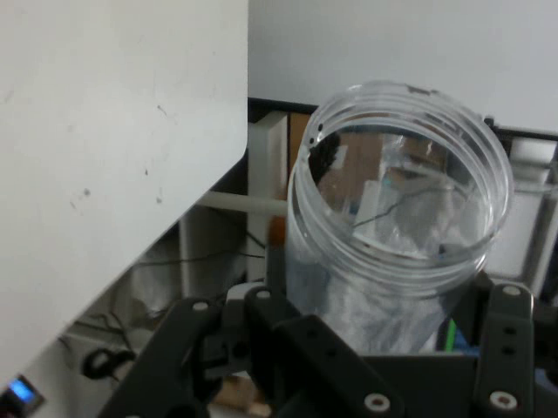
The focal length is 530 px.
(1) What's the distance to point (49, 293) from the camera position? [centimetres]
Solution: approx. 44.1cm
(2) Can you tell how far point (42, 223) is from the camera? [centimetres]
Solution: approx. 42.1cm
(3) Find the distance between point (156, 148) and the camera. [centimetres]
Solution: approx. 57.3cm
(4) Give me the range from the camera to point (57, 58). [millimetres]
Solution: approx. 408mm
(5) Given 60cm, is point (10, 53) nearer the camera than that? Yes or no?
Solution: yes
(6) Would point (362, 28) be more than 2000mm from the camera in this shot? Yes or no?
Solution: no
